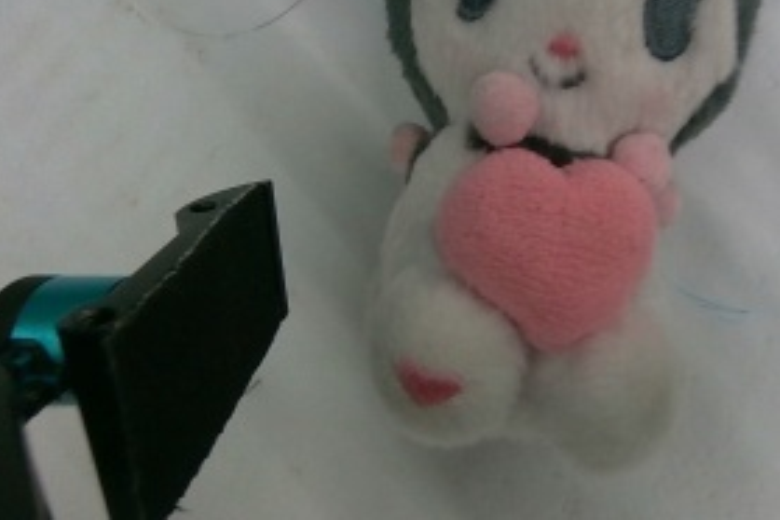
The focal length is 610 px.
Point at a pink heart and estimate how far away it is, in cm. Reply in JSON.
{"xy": [543, 227], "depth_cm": 7.7}
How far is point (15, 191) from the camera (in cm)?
13.9
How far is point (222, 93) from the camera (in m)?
0.140
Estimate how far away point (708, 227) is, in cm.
12.7
